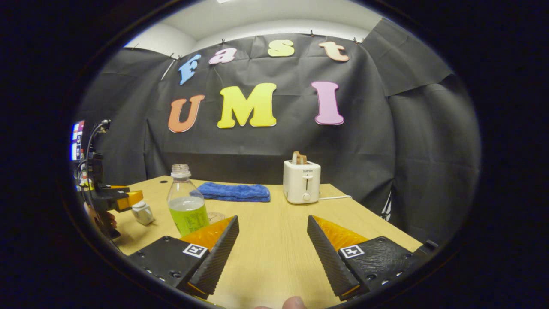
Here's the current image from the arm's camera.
Q: Is the point at (286, 184) farther from the camera than the point at (220, 150)? Return a boolean.
A: False
Q: Depth reading at the point at (306, 226)?
A: 33.8cm.
Q: How much further from the camera does the point at (321, 70) appear to be than the point at (314, 199)?
A: 20.6cm.
Q: Quick one: the point at (197, 212) or the point at (329, 166), which is farther out from the camera?
A: The point at (329, 166).
